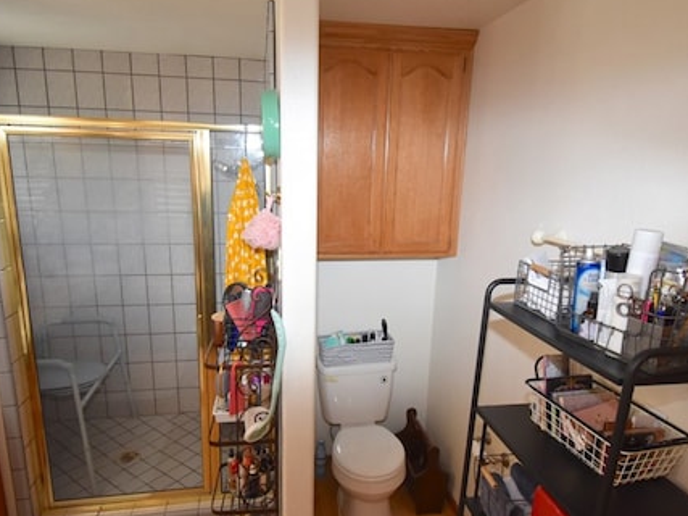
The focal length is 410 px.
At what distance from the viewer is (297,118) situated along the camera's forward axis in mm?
1282

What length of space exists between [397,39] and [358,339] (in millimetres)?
1423

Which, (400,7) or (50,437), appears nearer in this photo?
(400,7)

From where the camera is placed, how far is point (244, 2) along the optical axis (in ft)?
5.28

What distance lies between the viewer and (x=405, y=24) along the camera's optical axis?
5.94ft

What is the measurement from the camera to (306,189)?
1328 millimetres

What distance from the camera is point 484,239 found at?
184cm

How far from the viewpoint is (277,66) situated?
57.6 inches

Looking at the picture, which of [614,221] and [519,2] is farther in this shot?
[519,2]

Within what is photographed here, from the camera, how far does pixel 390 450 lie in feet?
6.37

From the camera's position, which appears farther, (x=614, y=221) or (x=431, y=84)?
(x=431, y=84)

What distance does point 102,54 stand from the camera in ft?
7.24

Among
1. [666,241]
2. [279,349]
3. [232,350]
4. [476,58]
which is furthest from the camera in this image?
[476,58]

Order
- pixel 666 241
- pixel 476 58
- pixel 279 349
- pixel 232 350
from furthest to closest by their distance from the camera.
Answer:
pixel 476 58 → pixel 232 350 → pixel 279 349 → pixel 666 241

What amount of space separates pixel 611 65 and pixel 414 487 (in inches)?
78.6

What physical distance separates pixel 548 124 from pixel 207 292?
163cm

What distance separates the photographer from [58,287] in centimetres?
230

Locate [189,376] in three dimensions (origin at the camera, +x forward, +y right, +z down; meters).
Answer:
(2.52, -0.95, 0.73)

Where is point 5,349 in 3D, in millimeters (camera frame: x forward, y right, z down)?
(1668, -1385, 373)

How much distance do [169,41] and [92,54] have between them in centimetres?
49

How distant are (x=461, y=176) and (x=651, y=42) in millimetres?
983

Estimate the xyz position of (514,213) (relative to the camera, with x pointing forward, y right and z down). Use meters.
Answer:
(1.64, 0.67, -0.17)

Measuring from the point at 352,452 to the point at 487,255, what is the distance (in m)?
1.10
